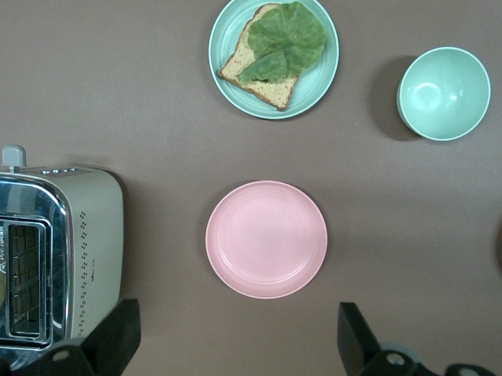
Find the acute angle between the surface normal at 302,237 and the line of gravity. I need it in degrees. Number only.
3

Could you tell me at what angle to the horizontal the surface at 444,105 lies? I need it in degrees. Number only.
19

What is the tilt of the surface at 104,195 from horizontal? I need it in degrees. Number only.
89

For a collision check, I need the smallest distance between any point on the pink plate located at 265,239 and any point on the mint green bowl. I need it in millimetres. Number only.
187

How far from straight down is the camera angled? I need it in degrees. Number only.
6

